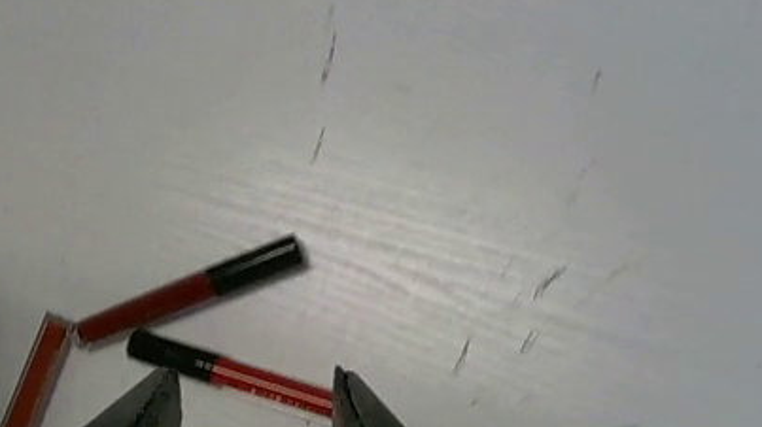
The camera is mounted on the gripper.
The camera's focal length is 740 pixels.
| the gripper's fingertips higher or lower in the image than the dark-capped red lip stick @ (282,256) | Lower. |
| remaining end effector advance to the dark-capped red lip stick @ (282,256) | 118 millimetres. |
